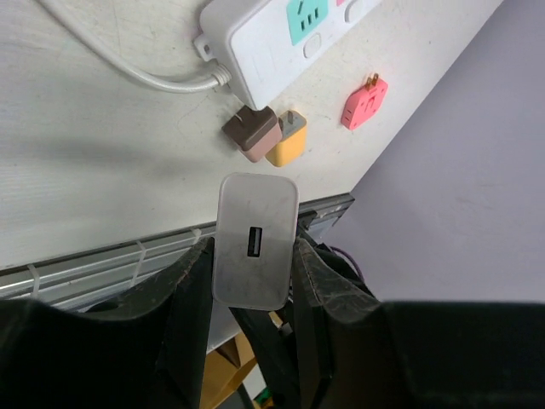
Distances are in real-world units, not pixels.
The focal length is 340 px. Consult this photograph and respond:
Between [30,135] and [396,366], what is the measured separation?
0.678 feet

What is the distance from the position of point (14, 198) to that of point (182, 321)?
0.17 metres

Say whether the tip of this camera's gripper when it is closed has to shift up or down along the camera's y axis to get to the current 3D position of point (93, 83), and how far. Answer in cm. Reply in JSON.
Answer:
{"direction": "up", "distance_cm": 8.4}

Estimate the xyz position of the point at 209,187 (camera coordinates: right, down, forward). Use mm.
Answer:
(-58, -21, 338)

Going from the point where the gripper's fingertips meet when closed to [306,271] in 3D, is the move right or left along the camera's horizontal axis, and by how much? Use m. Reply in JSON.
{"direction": "right", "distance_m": 0.018}

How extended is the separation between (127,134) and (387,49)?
0.33 meters

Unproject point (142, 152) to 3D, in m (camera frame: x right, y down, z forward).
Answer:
(-0.089, -0.040, 0.241)

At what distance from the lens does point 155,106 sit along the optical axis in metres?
0.22

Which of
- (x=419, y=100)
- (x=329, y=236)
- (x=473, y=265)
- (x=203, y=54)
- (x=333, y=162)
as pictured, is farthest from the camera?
(x=329, y=236)

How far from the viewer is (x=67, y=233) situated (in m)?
0.25

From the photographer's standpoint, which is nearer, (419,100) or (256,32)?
(256,32)

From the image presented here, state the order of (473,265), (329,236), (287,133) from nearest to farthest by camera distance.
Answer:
(287,133)
(473,265)
(329,236)

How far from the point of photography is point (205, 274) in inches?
4.55

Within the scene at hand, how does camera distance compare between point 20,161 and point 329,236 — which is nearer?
point 20,161

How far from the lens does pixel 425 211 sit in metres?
0.73

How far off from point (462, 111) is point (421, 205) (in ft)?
0.68

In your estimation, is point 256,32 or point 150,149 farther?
point 150,149

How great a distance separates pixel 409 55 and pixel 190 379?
19.32 inches

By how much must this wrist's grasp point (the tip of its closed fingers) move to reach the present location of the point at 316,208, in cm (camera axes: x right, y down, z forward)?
(10.5, -1.6, 51.6)

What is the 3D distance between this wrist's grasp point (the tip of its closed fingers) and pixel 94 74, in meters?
0.13

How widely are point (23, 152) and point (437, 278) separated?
777 mm

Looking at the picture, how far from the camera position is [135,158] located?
242 mm

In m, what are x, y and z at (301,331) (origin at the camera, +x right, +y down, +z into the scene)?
(0.010, 0.036, 0.097)

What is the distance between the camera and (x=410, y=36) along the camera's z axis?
0.41m

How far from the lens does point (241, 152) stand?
0.30 m

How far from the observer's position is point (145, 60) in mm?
192

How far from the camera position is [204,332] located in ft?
0.38
